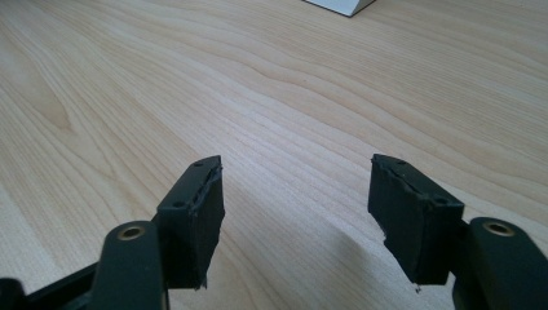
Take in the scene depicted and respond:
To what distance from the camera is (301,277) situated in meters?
0.110

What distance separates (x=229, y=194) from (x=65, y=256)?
2.87 inches

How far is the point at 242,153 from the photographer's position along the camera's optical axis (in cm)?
14.8

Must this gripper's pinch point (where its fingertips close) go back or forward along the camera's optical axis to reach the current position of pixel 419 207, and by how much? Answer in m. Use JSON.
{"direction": "back", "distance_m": 0.044}

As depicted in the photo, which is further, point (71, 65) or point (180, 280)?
point (71, 65)

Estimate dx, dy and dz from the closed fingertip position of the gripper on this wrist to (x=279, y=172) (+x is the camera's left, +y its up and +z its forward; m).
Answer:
(0.006, -0.002, 0.028)

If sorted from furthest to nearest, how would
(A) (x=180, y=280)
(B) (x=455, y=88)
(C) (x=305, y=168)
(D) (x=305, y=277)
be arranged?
(B) (x=455, y=88), (C) (x=305, y=168), (D) (x=305, y=277), (A) (x=180, y=280)

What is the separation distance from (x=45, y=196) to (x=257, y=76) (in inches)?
5.22

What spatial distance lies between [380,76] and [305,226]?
0.375 ft

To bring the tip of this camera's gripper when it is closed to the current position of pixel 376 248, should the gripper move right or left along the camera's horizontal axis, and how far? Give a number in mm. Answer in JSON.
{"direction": "right", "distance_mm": 34}

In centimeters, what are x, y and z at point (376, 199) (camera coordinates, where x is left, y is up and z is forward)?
(-3.3, -1.4, 9.0)

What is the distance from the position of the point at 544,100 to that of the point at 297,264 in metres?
0.174

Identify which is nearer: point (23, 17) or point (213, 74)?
point (213, 74)

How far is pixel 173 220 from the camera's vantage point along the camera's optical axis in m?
0.065

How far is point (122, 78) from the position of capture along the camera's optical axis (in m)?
0.189

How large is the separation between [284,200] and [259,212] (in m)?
0.013

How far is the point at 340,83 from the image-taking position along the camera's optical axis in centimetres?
17.8

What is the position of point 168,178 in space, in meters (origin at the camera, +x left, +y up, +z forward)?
(0.052, -0.012, 0.140)

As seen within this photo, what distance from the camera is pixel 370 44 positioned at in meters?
0.202

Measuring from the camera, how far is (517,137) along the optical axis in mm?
148

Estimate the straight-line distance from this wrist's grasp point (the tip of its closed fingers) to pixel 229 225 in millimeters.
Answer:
39

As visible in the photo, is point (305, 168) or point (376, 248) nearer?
point (376, 248)

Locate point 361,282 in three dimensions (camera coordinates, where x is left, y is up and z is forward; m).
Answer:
(-0.034, -0.049, 0.108)

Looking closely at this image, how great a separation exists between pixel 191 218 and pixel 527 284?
0.066m

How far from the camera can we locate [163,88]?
0.181 metres

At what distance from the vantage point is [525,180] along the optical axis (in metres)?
0.132

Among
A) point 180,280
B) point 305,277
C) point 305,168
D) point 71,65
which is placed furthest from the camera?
point 71,65
